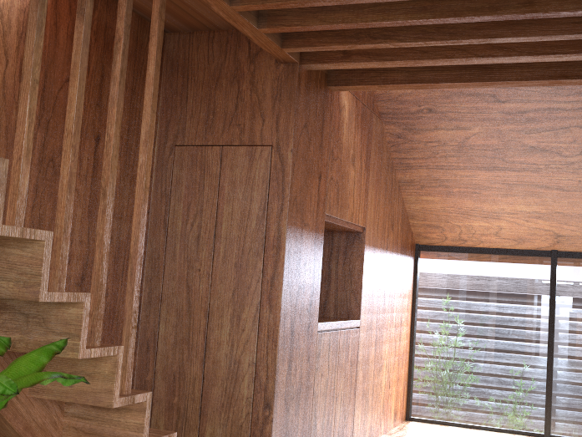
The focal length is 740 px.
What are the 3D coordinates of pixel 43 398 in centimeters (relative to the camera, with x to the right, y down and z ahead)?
(-86, 62, 262)

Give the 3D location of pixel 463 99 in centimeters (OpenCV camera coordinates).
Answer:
(119, -82, 507)

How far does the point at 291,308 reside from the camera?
393 cm

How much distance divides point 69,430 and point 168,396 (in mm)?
1211

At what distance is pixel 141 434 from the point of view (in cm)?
269

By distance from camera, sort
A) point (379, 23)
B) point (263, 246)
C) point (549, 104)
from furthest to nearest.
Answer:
point (549, 104)
point (263, 246)
point (379, 23)

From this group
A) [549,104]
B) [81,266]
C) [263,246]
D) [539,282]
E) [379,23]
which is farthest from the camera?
[539,282]

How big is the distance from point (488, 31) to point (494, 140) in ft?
6.85

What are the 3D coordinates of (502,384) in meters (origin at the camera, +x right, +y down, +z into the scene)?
(1.80, 1.42, 6.23)

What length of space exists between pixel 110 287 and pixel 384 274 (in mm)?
2441

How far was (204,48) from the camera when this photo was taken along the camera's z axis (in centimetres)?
415

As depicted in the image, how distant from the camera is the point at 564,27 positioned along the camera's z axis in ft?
10.5

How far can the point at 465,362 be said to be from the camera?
251 inches

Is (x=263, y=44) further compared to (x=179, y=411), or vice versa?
(x=179, y=411)

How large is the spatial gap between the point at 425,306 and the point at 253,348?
305 cm

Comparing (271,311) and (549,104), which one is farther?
(549,104)

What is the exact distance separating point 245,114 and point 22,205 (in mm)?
2007

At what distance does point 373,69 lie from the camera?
4240 millimetres

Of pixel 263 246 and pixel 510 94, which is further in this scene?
pixel 510 94

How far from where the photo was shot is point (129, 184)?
3.98 m

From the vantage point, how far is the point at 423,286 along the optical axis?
6577 mm

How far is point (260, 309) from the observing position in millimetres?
3864

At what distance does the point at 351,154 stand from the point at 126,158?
60.4 inches
